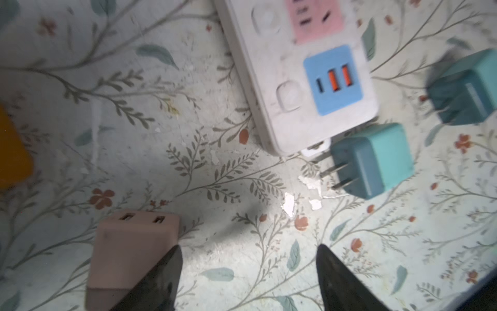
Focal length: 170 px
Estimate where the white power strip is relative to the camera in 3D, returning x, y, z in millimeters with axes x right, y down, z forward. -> (25, -15, 105)
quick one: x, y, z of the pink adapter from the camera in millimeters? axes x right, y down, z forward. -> (-62, 44, 95)
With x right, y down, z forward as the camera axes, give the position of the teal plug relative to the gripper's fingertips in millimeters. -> (85, -47, 26)
